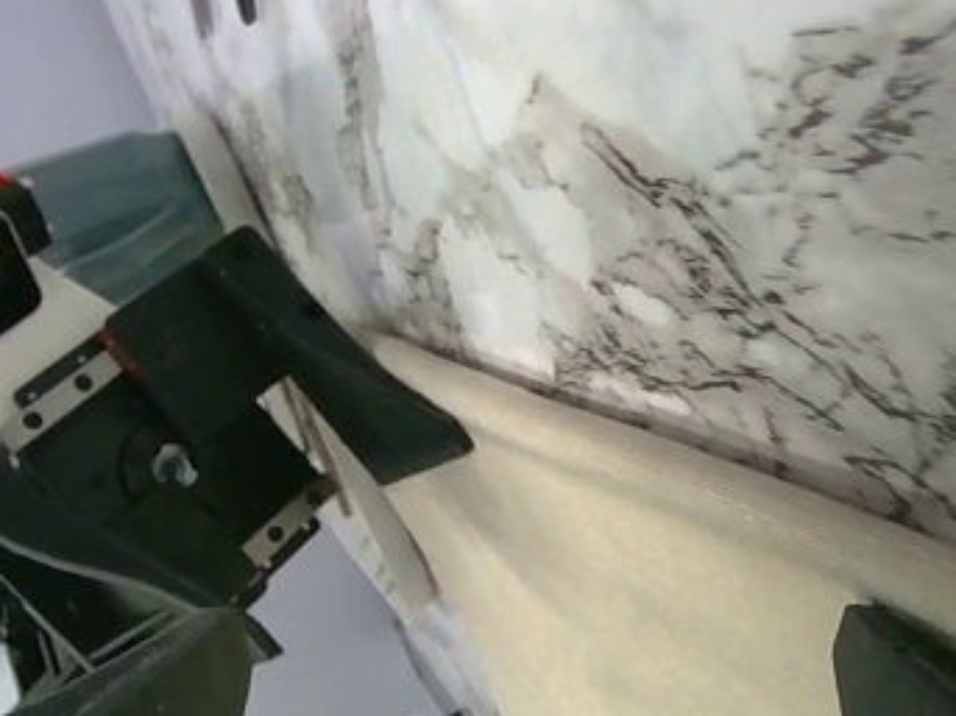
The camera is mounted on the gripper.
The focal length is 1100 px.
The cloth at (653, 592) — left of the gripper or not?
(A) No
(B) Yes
A
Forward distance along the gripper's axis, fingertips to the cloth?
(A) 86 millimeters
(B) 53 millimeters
B
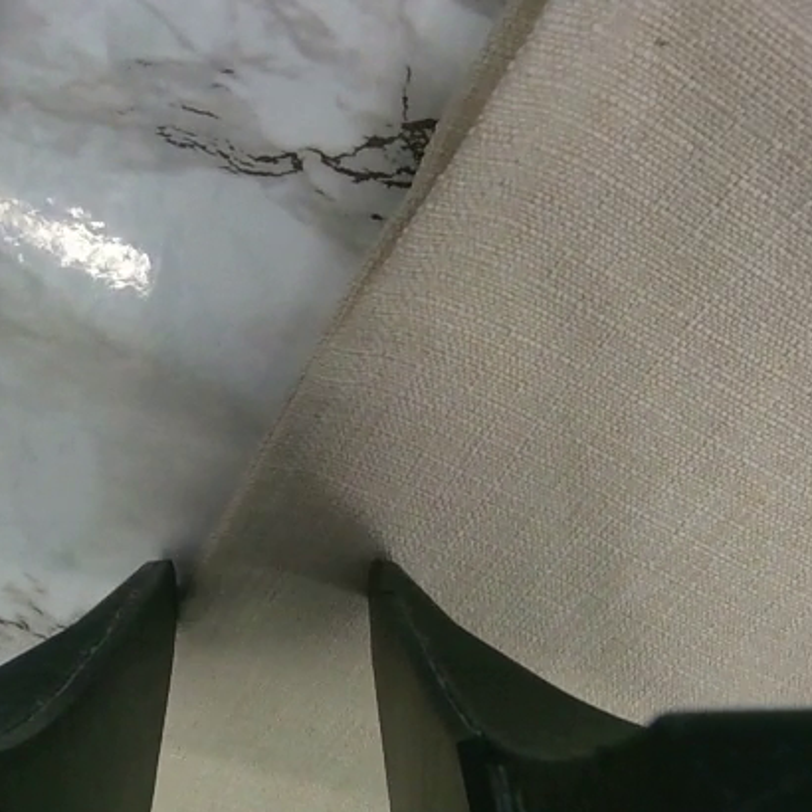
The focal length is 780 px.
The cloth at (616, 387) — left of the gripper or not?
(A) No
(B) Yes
A
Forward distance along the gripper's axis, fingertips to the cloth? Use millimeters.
14 millimeters
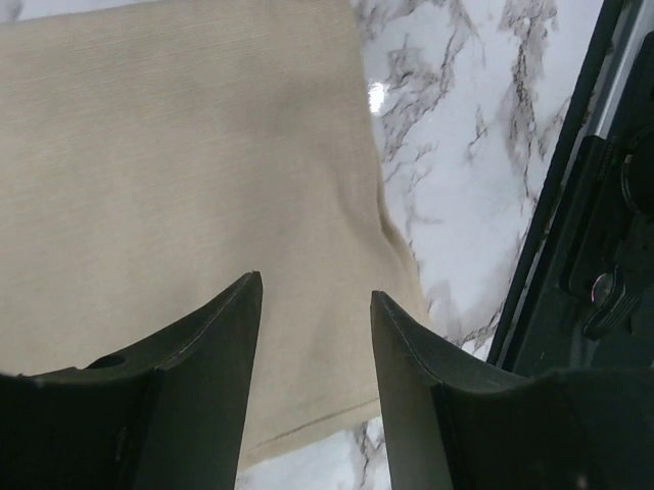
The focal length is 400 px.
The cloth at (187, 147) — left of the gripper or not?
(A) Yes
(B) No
A
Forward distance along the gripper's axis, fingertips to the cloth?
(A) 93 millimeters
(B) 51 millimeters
A
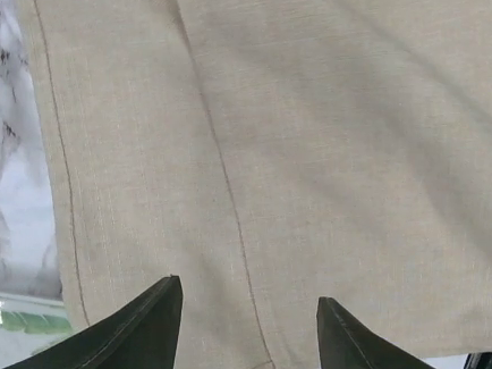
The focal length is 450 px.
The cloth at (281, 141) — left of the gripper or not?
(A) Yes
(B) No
B
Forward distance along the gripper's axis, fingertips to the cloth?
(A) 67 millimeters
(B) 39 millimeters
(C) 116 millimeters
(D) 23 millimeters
C
